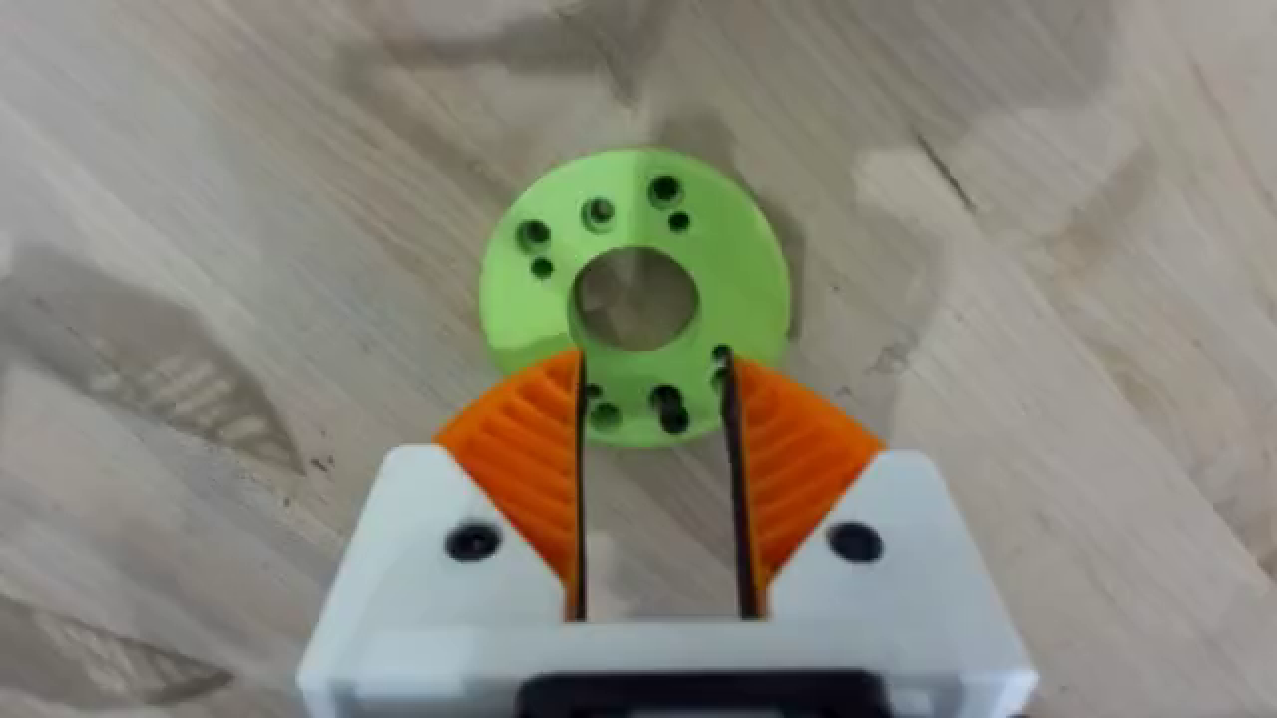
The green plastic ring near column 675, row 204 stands 0.022m high.
